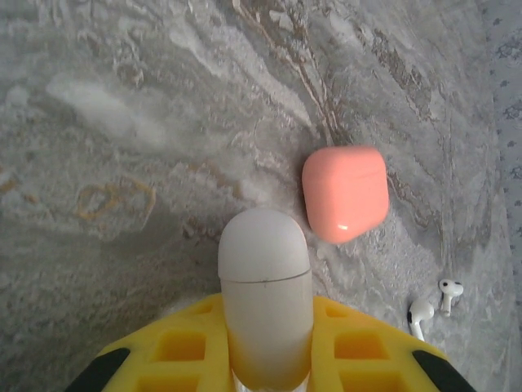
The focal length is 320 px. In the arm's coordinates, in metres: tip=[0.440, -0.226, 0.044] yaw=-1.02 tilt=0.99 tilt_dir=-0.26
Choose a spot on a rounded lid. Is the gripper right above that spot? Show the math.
Rounded lid: pixel (263, 248)
Spot straight below the gripper: (210, 304)
Offset right in the picture ~ -0.018 m (measured parallel to the ground, though from here the point appears right of the landing spot)
Offset up in the picture ~ 0.020 m
Picture right, in the arm's axes = (cos(yaw), sin(yaw)) = (cos(-1.02), sin(-1.02)) = (0.523, -0.852)
Picture up, in the arm's axes = (-sin(yaw), cos(yaw)) = (0.852, 0.523)
Move = offset right * picture right + offset up * picture up = -0.018 * (0.523, -0.852) + 0.020 * (0.852, 0.523) = (0.008, 0.026) m
Goal = tip + move = (0.440, -0.226) + (0.008, 0.026) = (0.448, -0.200) m
Distance to move = sqrt(0.008**2 + 0.026**2) = 0.027 m
Lined up (within 0.02 m)? 0.027 >= 0.02, so no
